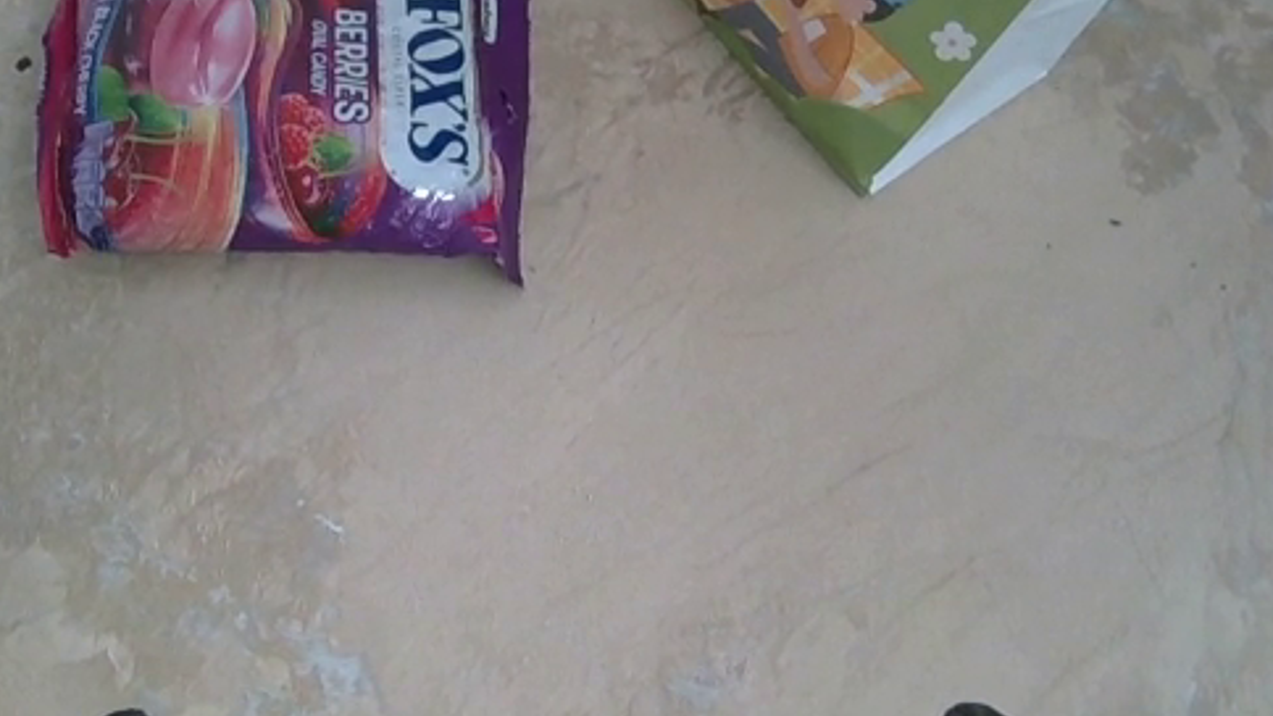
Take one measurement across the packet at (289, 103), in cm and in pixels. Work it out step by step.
Actual size ≈ 15.9 cm
Edges: (44, 91), (527, 116)
Size in the image = √((527 − 44)² + (116 − 91)²) = 484 px
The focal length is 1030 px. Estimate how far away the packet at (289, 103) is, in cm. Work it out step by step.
Distance from the camera = focal length × actual size / size in the image = 1030 × 15.9 / 484 = 33.8 cm
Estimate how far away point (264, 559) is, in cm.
30.6
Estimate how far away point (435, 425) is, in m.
0.33
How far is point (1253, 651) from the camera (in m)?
0.34
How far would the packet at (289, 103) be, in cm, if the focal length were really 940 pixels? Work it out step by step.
Distance from the camera = focal length × actual size / size in the image = 940 × 15.9 / 484 = 30.9 cm
